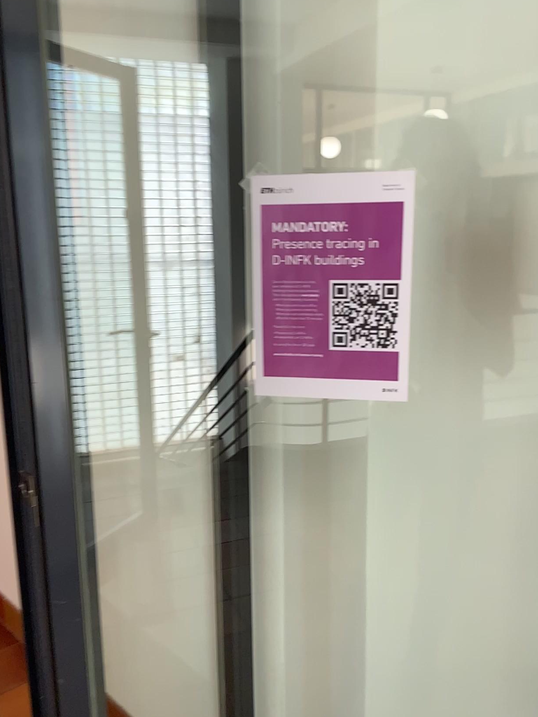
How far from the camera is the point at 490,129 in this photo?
1.28m

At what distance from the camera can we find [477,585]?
1437mm

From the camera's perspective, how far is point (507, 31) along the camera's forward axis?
4.04 feet

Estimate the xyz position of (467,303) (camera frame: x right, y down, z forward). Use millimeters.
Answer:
(391, -108, 1369)

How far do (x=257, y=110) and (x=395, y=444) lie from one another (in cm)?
76

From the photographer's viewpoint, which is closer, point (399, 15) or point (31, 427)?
point (31, 427)

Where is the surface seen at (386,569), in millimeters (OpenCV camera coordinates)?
(273, 493, 1620)

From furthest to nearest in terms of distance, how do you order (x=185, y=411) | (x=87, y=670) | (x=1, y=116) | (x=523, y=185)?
1. (x=185, y=411)
2. (x=523, y=185)
3. (x=87, y=670)
4. (x=1, y=116)

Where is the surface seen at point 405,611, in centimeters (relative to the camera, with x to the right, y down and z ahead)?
(31, 58, 159)

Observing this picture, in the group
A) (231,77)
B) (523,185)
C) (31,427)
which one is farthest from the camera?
(231,77)

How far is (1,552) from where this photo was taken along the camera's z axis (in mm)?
2946

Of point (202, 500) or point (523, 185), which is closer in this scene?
point (523, 185)

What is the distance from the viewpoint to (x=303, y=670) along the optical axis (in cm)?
161

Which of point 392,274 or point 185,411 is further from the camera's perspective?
point 185,411

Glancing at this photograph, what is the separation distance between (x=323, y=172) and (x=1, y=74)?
0.62 metres

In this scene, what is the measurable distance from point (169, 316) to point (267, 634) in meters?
0.75

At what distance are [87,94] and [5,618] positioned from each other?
2.05 metres

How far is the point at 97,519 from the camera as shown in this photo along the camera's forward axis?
2021 mm

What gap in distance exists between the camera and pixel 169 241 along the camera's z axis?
1.61 metres

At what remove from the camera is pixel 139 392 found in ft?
5.89

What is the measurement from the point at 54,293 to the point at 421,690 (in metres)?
1.22

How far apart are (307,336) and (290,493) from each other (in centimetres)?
63

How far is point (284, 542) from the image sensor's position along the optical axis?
1478mm
